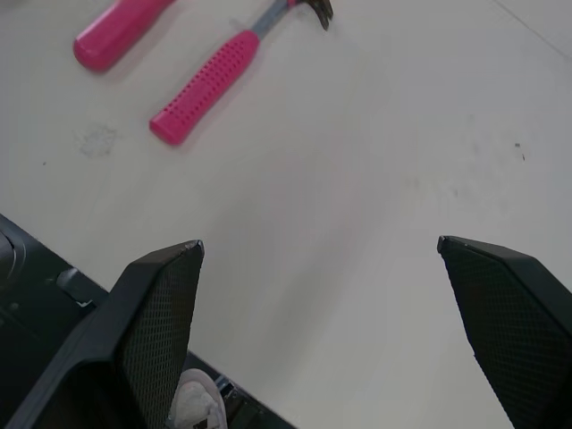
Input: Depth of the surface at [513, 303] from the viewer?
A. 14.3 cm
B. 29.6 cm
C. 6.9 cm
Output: C. 6.9 cm
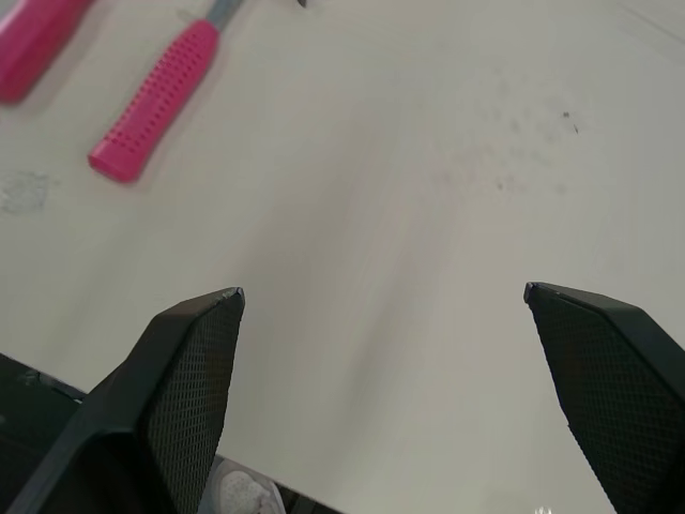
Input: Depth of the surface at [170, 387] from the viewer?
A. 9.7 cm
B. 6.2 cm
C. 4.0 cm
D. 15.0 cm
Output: B. 6.2 cm
